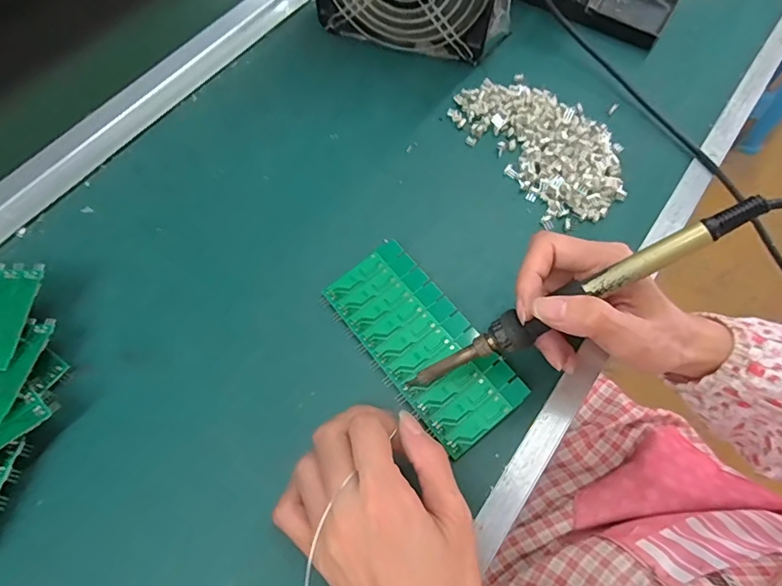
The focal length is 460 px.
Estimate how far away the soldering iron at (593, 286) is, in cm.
24.9
